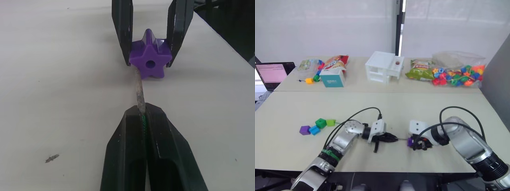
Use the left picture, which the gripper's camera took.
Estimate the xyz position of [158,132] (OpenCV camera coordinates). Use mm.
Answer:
(13, 16, 66)

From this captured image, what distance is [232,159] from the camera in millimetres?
86

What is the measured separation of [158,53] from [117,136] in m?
0.073

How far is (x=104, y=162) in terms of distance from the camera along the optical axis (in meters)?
0.062

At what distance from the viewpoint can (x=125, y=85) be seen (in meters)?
0.128

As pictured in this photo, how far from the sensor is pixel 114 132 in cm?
7.2

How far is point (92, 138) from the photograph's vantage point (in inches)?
3.86

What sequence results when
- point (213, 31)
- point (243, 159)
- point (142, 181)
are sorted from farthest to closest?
1. point (213, 31)
2. point (243, 159)
3. point (142, 181)

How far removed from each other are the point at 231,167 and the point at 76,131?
0.093 metres

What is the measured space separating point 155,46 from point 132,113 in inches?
2.37

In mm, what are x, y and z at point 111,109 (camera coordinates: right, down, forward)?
(-11, 10, 111)

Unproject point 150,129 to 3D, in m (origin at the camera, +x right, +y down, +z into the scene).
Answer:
(0.010, 0.015, 0.068)

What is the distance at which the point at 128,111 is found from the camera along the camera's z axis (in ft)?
0.272

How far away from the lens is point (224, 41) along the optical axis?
0.172 meters

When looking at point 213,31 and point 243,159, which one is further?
point 213,31

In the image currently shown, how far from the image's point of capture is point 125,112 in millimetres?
83

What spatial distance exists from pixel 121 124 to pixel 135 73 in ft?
0.213

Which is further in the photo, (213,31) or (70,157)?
(213,31)

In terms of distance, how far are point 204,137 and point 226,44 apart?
0.411 feet

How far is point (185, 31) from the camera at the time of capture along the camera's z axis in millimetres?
116

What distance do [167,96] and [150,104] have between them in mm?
33

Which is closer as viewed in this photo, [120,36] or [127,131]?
[127,131]

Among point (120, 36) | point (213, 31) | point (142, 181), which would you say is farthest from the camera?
point (213, 31)
